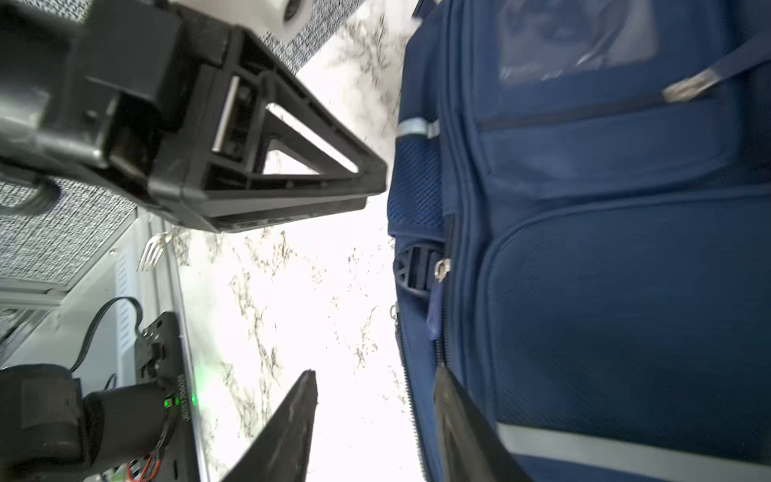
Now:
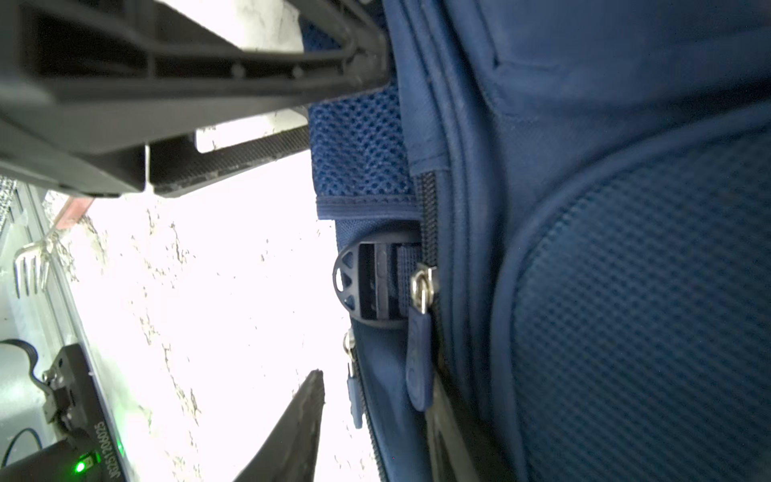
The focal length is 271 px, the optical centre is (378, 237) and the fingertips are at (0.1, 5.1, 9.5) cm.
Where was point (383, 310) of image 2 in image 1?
[420, 283]
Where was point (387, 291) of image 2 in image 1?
[423, 273]
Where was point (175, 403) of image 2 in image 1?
[256, 360]
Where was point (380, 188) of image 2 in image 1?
[425, 222]
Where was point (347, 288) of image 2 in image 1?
[401, 269]
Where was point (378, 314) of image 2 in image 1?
[417, 285]
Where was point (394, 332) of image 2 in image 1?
[423, 298]
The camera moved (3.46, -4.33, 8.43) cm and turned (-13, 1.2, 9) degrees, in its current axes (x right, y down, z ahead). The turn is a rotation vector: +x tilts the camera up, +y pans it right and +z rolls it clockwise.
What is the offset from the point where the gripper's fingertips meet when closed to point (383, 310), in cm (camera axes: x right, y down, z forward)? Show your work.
Same point in image 1: (420, 283)
Lens distortion: small
Corrected for the turn = (420, 283) rotated by (13, -1.2, -9) degrees = (416, 215)
Shift in y = 215 - 310 = -95 px
Pixels from centre = 215 - 237 = -22 px
Depth = (focal length * move down - pixels from centre * move ahead) / shift = (271 * (-4.33) - (-22) * 8.43) / (-95) = (-1173.43 - (-185.46)) / (-95) = -987.97 / (-95) = 10.4 cm
Right of the camera ~ 0.2 cm
Down from the camera ~ 2.6 cm
Offset = (right, down, depth) - fingertips = (0.2, 2.6, 10.4) - (0.1, 5.1, 9.5) = (0.1, -2.5, 0.9) cm
Would the fingertips close on that exact spot? no
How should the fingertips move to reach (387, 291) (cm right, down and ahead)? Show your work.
Same point in image 1: (423, 273)
Lens distortion: small
Corrected for the turn = (423, 273) rotated by (13, -1.2, -9) degrees = (417, 204)
Shift in y = 204 - 291 = -87 px
Pixels from centre = 204 - 237 = -33 px
Depth = (focal length * move down - pixels from centre * move ahead) / shift = (271 * (-4.33) - (-33) * 8.43) / (-87) = (-1173.43 - (-278.19)) / (-87) = -895.24 / (-87) = 10.3 cm
Right of the camera ~ 0.4 cm
Down from the camera ~ 1.9 cm
Offset = (right, down, depth) - fingertips = (0.4, 1.9, 10.3) - (0.1, 5.1, 9.5) = (0.3, -3.2, 0.8) cm
Would the fingertips close on that exact spot? no
